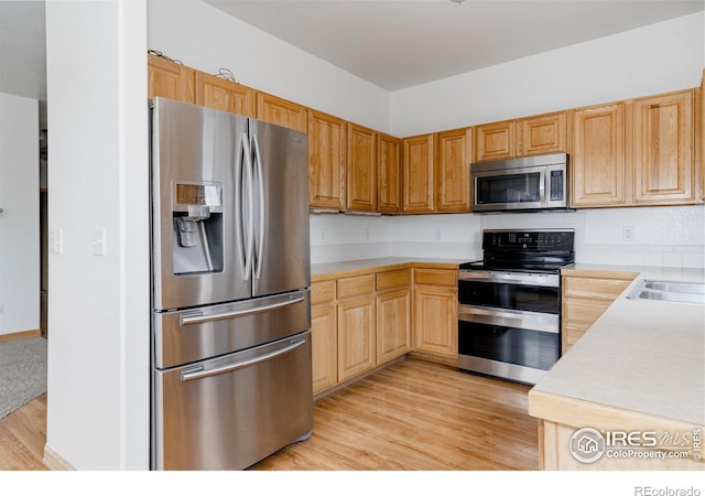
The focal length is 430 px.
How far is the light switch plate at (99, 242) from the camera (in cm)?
180.2
